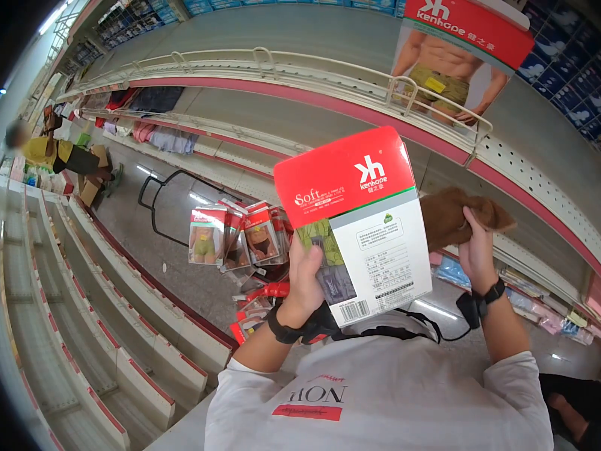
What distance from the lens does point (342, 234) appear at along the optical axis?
229 mm

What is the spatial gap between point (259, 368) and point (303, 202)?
28.1 centimetres

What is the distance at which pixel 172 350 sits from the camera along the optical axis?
1004mm

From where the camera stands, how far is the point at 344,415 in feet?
0.572

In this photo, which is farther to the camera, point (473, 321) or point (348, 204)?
point (473, 321)

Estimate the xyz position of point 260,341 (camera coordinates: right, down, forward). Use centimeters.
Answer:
(-6.7, 18.2, 33.1)

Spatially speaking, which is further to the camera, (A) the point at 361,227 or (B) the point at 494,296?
(B) the point at 494,296

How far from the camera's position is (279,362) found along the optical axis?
33.5 centimetres

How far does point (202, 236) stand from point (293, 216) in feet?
2.136

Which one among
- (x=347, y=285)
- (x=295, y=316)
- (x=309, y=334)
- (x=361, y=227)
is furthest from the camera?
(x=309, y=334)

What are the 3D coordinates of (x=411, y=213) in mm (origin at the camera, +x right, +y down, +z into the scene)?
(113, -13, 220)

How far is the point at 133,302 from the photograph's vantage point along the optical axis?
4.265 feet

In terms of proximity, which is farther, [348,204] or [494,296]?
[494,296]

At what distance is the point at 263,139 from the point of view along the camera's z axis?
668mm

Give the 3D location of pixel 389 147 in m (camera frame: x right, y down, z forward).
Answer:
(0.082, -0.074, 0.198)

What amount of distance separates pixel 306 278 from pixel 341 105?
0.255 m

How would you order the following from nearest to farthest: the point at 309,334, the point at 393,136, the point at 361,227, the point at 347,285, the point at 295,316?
the point at 393,136 → the point at 361,227 → the point at 347,285 → the point at 295,316 → the point at 309,334

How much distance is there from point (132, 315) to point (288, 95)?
145.8 cm

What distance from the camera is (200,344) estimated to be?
124.7cm

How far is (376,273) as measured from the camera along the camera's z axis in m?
0.243

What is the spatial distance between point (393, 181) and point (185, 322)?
154.4 cm

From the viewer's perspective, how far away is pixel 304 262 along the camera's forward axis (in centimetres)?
23.2

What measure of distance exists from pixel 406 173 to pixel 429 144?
0.140 m
